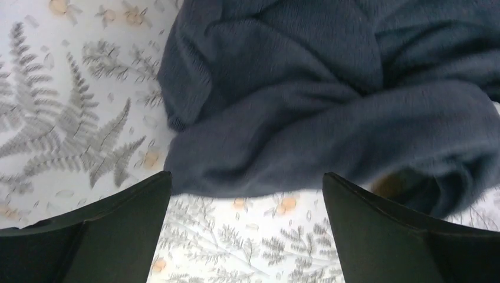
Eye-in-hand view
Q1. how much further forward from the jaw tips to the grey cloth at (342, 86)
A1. About 1.7 in along the axis.

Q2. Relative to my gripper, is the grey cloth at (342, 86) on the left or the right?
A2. Right, as far as I can tell.

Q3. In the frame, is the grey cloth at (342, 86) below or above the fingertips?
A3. In the frame, the grey cloth at (342, 86) is above the fingertips.

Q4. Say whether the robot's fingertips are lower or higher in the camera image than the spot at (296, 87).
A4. The robot's fingertips are lower in the camera image.

